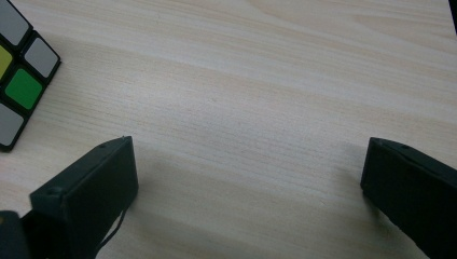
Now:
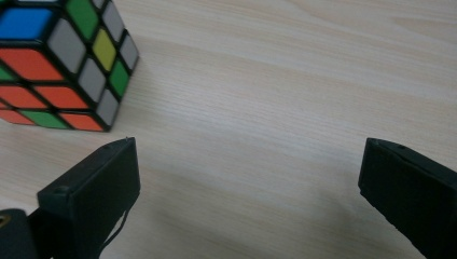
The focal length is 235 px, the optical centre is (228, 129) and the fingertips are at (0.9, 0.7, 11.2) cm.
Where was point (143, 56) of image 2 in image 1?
[67, 61]
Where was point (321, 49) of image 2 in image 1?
[271, 51]
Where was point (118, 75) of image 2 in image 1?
[21, 84]
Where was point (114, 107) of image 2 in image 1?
[20, 122]
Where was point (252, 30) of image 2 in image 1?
[195, 30]
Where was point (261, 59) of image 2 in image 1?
[200, 64]
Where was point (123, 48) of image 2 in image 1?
[29, 52]
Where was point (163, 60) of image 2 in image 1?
[88, 66]
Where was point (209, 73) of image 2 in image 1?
[138, 81]
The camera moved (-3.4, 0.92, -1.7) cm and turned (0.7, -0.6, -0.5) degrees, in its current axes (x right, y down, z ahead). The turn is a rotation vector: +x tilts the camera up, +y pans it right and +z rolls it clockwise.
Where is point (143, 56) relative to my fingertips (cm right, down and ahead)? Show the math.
Match in image 1: (67, 61)
Lens distortion: small
With the camera's turn undone = (67, 61) rotated by (-0.7, 0.6, 0.5) degrees = (72, 63)
Shift in x = 72 - 143 = -71 px
Pixels from centre = 72 - 228 = -156 px
Depth = (focal length * move right - pixels from centre * move ahead) / shift = (235 * (-3.4) - (-156) * (-1.7)) / (-71) = (-799 - 265.2) / (-71) = -1064.2 / (-71) = 15.0 cm
Right of the camera = (x - centre x) * depth / focal length = (143 - 228) * 15.0 / 235 = -5.4 cm
Down from the camera = (y - centre y) * depth / focal length = (56 - 129) * 15.0 / 235 = -4.7 cm
From the fingertips = (right, down, depth) - fingertips = (-5.4, -4.7, 15.0) - (0.9, 0.7, 11.2) = (-6.3, -5.4, 3.8) cm
Would the fingertips close on that exact spot? no
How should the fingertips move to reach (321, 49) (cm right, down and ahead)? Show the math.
Match in image 1: (271, 51)
Lens distortion: small
With the camera's turn undone = (271, 51) rotated by (-0.7, 0.6, 0.5) degrees = (274, 54)
Shift in x = 274 - 321 = -47 px
Pixels from centre = 274 - 228 = 46 px
Depth = (focal length * move right - pixels from centre * move ahead) / shift = (235 * (-3.4) - 46 * (-1.7)) / (-47) = (-799 - (-78.2)) / (-47) = -720.8 / (-47) = 15.3 cm
Right of the camera = (x - centre x) * depth / focal length = (321 - 228) * 15.3 / 235 = 6.1 cm
Down from the camera = (y - centre y) * depth / focal length = (49 - 129) * 15.3 / 235 = -5.2 cm
From the fingertips = (right, down, depth) - fingertips = (6.1, -5.2, 15.3) - (0.9, 0.7, 11.2) = (5.2, -5.9, 4.1) cm
Would the fingertips close on that exact spot? no
